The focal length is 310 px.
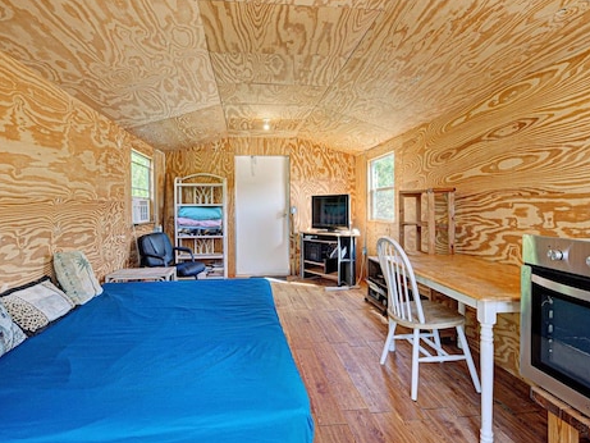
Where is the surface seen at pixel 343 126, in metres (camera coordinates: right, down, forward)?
(0.65, -1.32, 4.19)

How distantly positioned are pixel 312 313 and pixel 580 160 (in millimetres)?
2720

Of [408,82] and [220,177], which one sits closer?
[408,82]

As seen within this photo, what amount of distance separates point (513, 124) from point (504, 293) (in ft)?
4.23

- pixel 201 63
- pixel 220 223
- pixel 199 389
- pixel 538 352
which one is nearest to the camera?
pixel 199 389

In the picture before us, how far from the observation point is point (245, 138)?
531cm

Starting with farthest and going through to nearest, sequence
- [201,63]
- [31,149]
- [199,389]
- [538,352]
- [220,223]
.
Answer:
[220,223]
[201,63]
[31,149]
[538,352]
[199,389]

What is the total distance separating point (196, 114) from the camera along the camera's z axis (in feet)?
11.8

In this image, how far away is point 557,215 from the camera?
195cm

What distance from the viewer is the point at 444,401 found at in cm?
207

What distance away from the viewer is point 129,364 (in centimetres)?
141

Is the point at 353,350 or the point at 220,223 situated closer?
the point at 353,350

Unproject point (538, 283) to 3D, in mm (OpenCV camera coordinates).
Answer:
(1088, 272, 1451)

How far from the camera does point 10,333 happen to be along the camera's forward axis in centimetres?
155

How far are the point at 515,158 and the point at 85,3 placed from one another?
2841mm

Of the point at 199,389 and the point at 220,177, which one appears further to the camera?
the point at 220,177

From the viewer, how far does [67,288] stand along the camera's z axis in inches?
87.5

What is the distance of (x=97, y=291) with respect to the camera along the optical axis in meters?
2.47

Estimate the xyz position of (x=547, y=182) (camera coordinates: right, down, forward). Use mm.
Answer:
(1595, -257, 2008)

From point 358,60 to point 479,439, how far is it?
2.55 m

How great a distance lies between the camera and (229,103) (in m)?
3.47

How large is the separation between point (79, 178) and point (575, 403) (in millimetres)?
3360

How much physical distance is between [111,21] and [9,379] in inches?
72.6
